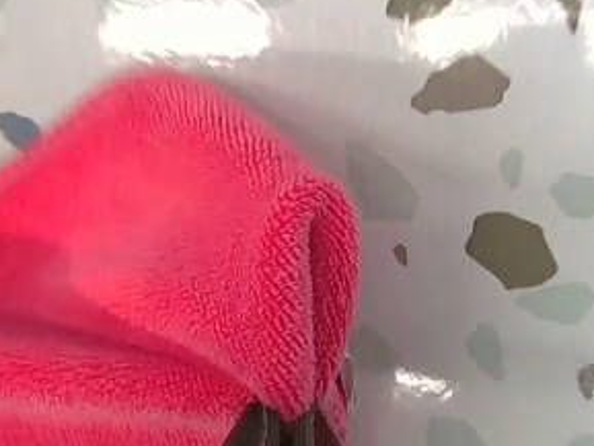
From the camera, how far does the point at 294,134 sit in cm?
19.4

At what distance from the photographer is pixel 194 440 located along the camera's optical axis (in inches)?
6.30

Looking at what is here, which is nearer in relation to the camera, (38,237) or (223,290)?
(223,290)

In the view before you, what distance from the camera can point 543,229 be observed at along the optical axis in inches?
7.21

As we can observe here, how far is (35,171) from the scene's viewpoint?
19.8 cm

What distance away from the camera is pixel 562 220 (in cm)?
18.2

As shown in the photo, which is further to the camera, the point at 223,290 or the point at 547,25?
the point at 547,25

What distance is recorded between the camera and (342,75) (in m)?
0.189

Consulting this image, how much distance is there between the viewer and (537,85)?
179mm

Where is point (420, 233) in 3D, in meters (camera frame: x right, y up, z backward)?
(0.029, -0.003, -0.190)

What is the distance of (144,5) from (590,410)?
0.467 feet

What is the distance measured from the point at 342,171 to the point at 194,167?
1.42 inches

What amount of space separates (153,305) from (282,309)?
1.35 inches

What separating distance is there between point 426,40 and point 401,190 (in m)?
0.033

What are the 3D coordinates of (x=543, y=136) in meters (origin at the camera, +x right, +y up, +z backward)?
(0.054, 0.018, -0.180)

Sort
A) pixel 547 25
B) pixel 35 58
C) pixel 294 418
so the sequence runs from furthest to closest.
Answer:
pixel 35 58 > pixel 547 25 > pixel 294 418

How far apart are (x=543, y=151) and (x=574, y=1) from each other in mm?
31

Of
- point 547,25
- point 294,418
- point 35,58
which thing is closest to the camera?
point 294,418

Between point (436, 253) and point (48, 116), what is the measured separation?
0.339ft

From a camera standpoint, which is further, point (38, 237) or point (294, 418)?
point (38, 237)

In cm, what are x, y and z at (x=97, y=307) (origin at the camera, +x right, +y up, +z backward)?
(-4.5, -1.9, -18.0)

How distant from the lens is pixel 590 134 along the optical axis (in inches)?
7.00

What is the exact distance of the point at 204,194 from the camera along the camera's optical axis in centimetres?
17.4
